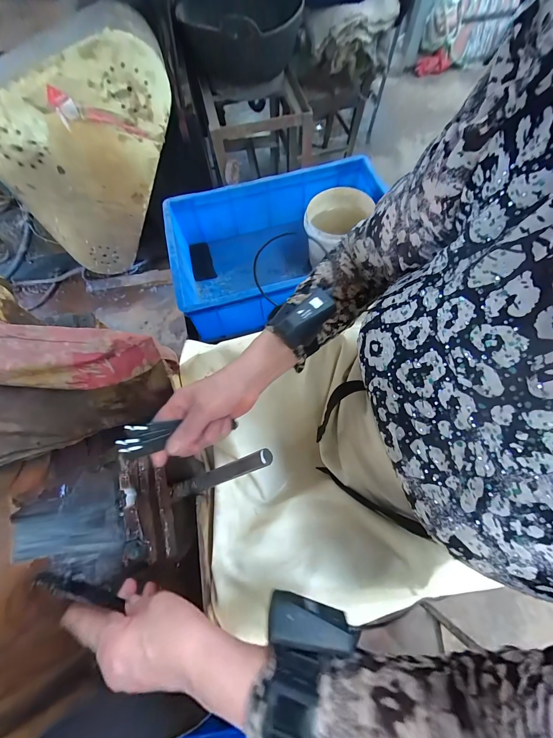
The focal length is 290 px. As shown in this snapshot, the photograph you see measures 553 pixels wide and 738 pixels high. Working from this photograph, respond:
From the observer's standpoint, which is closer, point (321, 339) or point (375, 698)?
point (375, 698)

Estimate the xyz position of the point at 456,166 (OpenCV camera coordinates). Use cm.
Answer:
(12.0, -13.4, 19.5)

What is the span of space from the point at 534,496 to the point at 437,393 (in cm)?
7.8

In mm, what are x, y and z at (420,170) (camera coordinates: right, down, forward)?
(117, -161, 239)

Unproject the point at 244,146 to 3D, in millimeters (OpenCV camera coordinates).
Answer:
(-173, -1217, 1611)

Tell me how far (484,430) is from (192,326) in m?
0.565

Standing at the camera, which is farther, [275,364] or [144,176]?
[144,176]

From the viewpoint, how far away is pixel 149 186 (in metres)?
1.079

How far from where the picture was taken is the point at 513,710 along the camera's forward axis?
0.590 ft

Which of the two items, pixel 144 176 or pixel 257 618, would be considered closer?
pixel 257 618

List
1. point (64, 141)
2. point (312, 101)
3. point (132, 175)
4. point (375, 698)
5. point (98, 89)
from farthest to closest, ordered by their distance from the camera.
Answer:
point (312, 101) → point (132, 175) → point (64, 141) → point (98, 89) → point (375, 698)

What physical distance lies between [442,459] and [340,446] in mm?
208

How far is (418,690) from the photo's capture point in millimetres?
213

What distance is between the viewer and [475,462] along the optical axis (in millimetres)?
191

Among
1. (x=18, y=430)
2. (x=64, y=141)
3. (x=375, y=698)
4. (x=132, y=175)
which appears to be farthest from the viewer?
(x=132, y=175)

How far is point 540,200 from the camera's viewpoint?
163mm

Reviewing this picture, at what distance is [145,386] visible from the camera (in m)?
0.504

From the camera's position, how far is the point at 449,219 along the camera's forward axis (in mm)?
219

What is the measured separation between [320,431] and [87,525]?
1.254 ft

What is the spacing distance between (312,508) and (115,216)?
4.149ft

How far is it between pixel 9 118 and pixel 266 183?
75.6 cm

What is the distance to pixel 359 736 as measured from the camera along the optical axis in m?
0.197

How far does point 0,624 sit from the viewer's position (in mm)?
323
